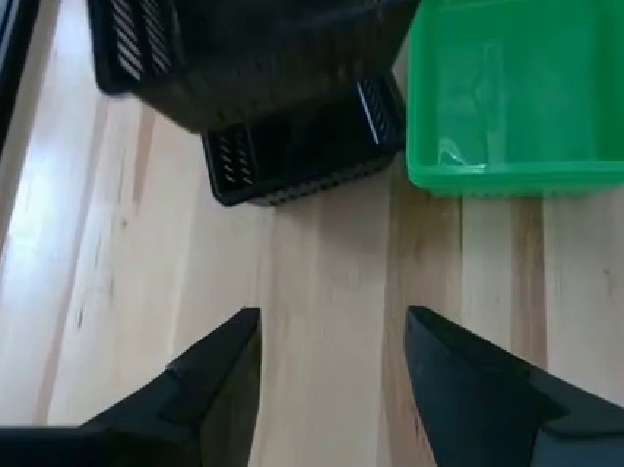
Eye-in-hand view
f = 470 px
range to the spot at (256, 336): 0.09 m
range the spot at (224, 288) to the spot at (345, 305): 0.08 m
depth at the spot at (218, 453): 0.06 m
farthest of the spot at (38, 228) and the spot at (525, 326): The spot at (38, 228)
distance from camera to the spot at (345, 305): 0.28 m
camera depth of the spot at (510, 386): 0.07 m
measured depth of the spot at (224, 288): 0.30 m
